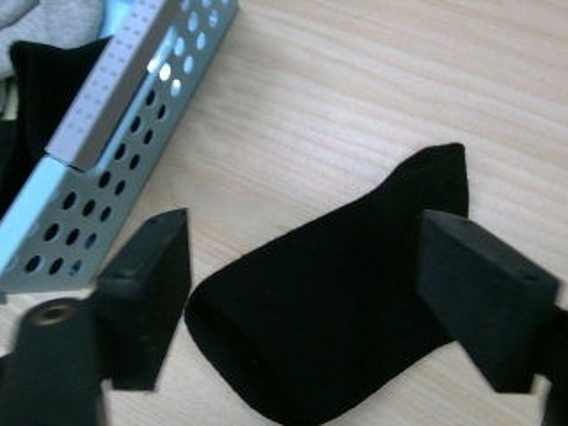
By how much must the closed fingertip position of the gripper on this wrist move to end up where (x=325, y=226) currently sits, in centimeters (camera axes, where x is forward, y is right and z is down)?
(8.1, 1.6, 0.0)

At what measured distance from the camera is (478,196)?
199 mm

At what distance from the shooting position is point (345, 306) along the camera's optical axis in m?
0.187

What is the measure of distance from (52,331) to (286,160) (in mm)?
164

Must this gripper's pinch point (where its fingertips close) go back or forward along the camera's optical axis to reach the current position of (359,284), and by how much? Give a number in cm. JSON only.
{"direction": "forward", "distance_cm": 7.6}

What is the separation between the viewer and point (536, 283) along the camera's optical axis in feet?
0.217

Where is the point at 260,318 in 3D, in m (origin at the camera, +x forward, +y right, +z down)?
(0.185, -0.012, 0.051)

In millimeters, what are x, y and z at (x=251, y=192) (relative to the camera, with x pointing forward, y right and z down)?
(210, -18, -11)

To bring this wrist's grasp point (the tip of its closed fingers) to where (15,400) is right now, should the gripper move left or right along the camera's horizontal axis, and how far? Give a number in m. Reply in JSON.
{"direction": "left", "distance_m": 0.039}

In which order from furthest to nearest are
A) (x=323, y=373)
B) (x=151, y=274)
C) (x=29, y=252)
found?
(x=323, y=373)
(x=29, y=252)
(x=151, y=274)

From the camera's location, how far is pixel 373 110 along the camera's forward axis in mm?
213

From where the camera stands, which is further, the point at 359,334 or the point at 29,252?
the point at 359,334

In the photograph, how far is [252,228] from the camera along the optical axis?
0.675 feet

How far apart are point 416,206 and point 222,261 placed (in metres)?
0.102

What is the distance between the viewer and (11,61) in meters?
0.152

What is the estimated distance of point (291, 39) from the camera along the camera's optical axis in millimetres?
227

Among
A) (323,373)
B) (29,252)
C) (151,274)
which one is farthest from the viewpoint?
(323,373)

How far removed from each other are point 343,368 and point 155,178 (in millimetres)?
141

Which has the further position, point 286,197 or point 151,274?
point 286,197

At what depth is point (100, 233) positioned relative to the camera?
0.629 feet

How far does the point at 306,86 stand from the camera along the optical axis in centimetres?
22.0

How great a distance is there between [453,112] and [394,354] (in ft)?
0.423

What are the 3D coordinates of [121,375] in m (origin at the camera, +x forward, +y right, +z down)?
(0.071, -0.031, 0.031)

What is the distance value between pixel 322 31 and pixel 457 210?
0.417 ft

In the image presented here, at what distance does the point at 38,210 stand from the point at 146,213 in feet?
0.275

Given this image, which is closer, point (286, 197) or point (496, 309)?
point (496, 309)

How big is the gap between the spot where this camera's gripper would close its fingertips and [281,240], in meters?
0.081
